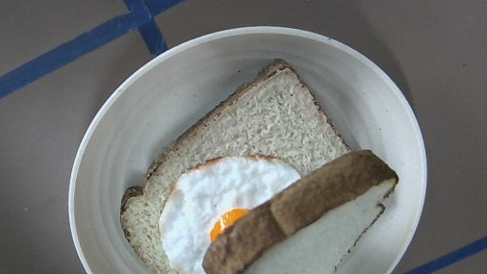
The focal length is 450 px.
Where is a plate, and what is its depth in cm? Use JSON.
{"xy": [183, 83], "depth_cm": 22.8}
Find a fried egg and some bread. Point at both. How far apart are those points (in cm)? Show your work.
Fried egg: pixel (219, 190), depth: about 24.1 cm
Bread: pixel (288, 245), depth: about 15.3 cm
Difference across the image: about 2.0 cm
Depth difference = 24.1 - 15.3 = 8.8 cm
Straight-line distance = sqrt(difference across the image^2 + depth difference^2) = sqrt(2.0^2 + 8.8^2) = 9.0 cm
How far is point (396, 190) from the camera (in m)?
0.26
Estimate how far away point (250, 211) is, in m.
0.16
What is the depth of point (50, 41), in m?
0.23
